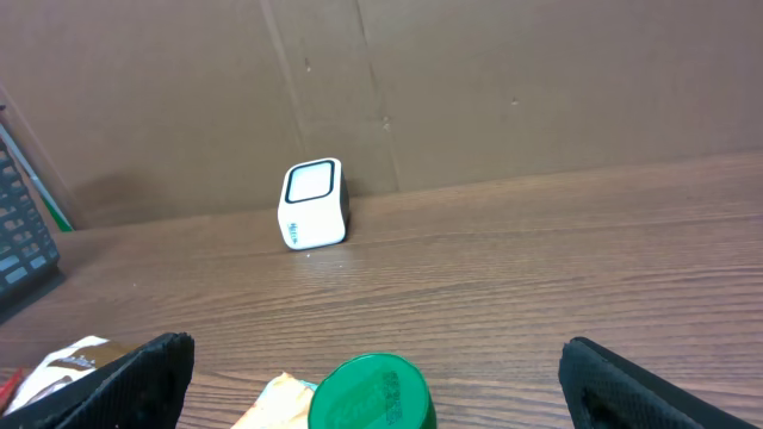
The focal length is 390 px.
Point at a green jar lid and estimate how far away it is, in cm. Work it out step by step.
Position in the image: (372, 395)
Endpoints: (316, 391), (428, 391)
Apparent size = 428 - 316 = 112 px
Real size ≈ 6.2 cm
Distance = focal length × real size / apparent size = 390 × 6.2 / 112 = 21.6 cm
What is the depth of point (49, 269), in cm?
61.7
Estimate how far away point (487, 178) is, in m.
0.609
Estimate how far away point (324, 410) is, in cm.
20.2
